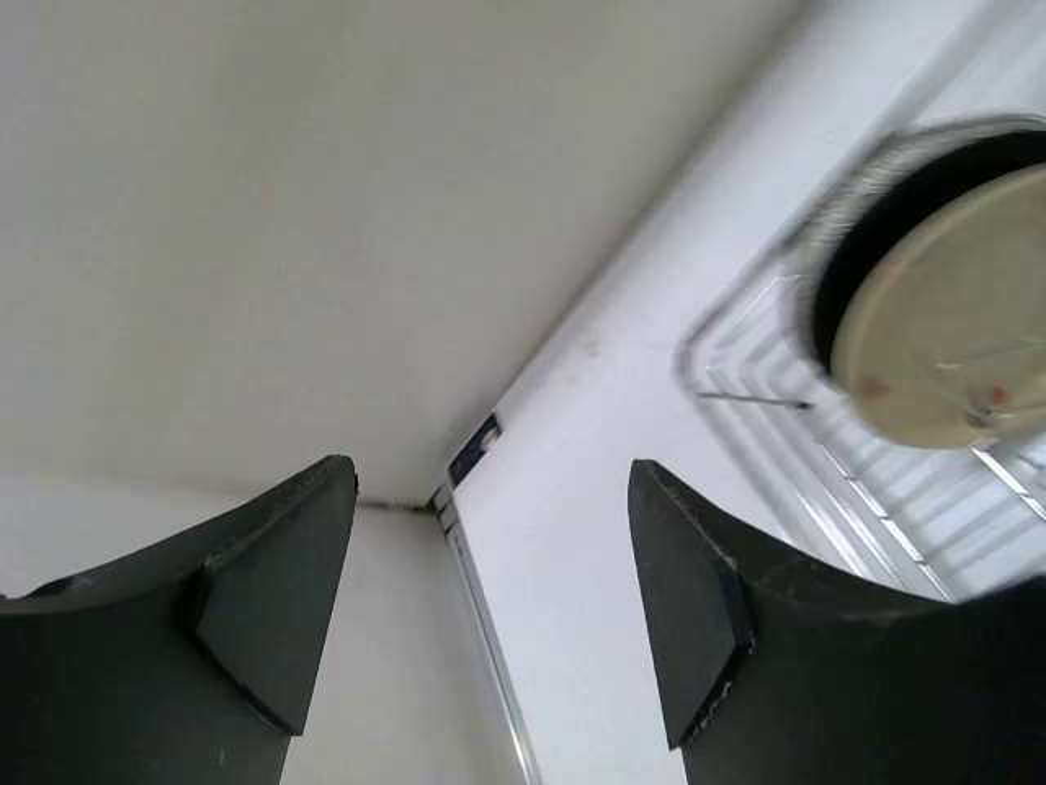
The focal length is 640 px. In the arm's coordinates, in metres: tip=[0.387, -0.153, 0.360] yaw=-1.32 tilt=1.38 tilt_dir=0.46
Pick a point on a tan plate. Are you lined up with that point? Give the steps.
Tan plate: at (938, 350)
Where the gripper would land if lowered straight down: (950, 588)
Error right in the picture: about 0.044 m
Error up in the picture: about 0.105 m
Picture right, in the arm's axes = (cos(yaw), sin(yaw)) = (cos(-1.32), sin(-1.32)) = (0.248, -0.969)
Picture up, in the arm's axes = (-sin(yaw), cos(yaw)) = (0.969, 0.248)
Move = error right * picture right + error up * picture up = 0.044 * (0.248, -0.969) + 0.105 * (0.969, 0.248) = (0.113, -0.017) m
New position = tip + move = (0.387, -0.153) + (0.113, -0.017) = (0.500, -0.170) m
Length of the move = sqrt(0.113^2 + (-0.017)^2) = 0.114 m
Lined up (within 0.02 m)? 0.114 >= 0.02, so no
